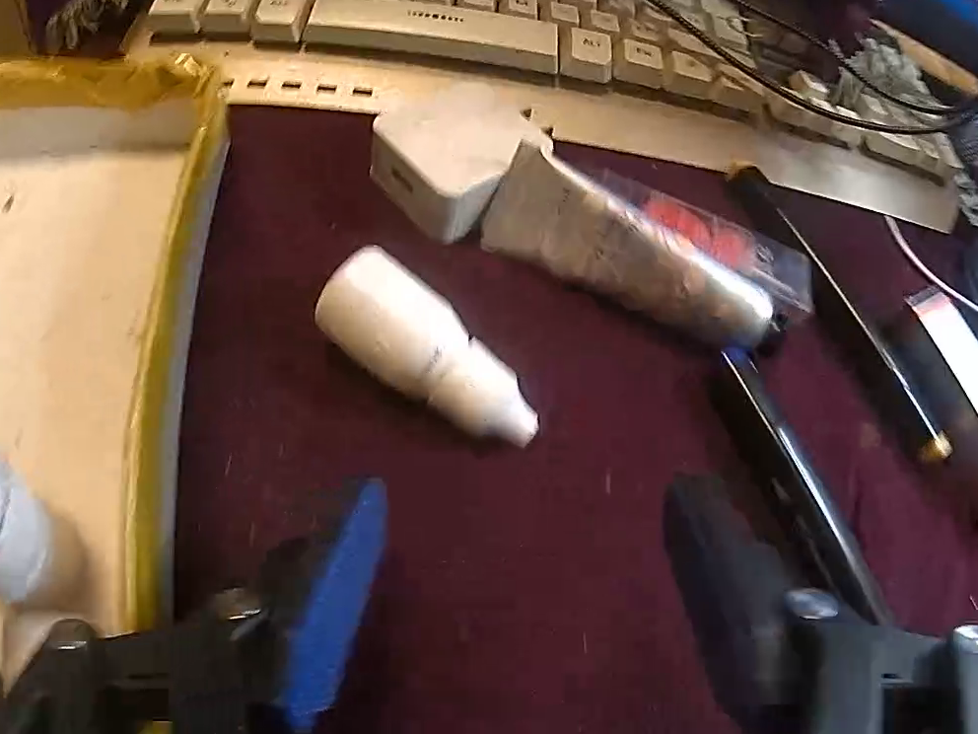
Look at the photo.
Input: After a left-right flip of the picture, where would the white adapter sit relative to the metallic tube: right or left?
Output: right
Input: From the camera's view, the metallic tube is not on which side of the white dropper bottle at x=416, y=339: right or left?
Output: left
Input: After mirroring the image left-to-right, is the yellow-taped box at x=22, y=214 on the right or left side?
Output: right
